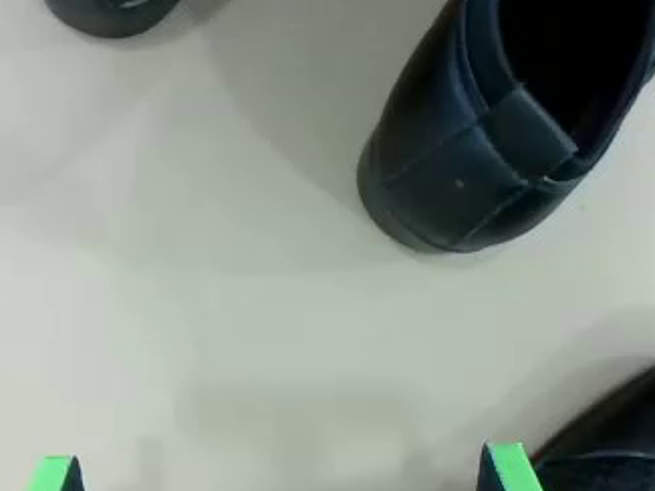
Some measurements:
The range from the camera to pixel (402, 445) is 270 mm.
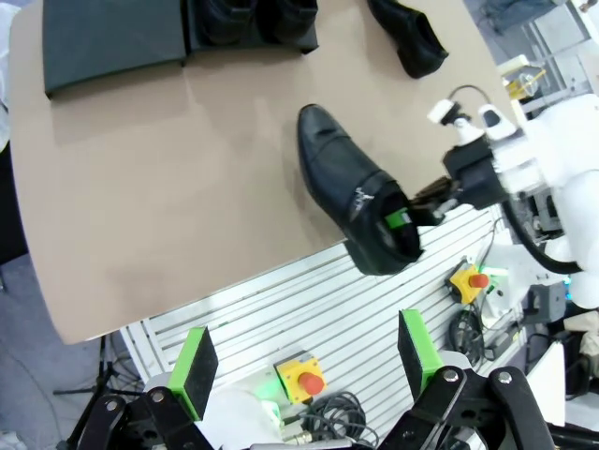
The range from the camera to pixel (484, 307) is 863 mm.
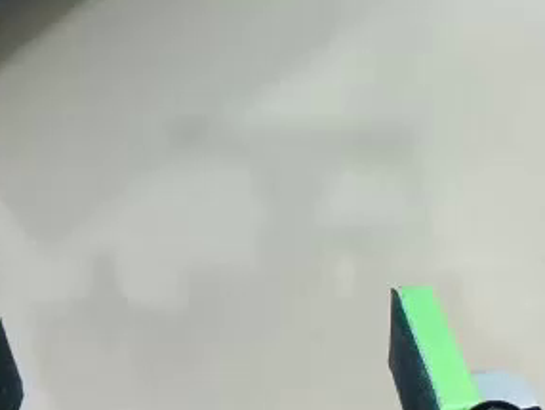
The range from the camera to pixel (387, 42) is 244 mm.
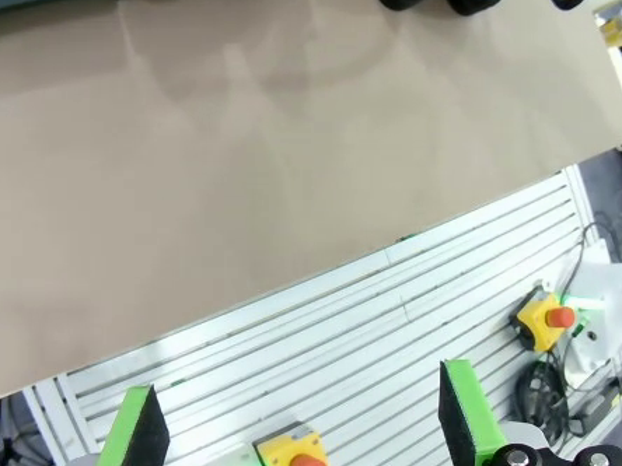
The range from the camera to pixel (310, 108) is 563 mm.
